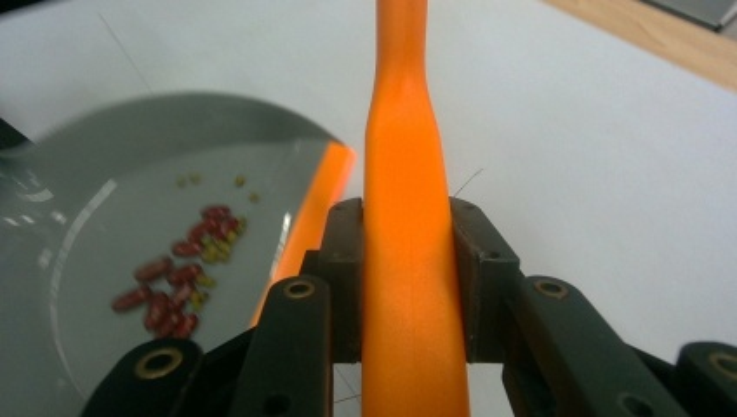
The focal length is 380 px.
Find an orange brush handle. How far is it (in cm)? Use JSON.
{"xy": [412, 358], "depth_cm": 7.5}
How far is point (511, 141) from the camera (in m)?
0.23
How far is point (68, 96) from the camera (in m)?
0.26
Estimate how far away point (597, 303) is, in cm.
17.3
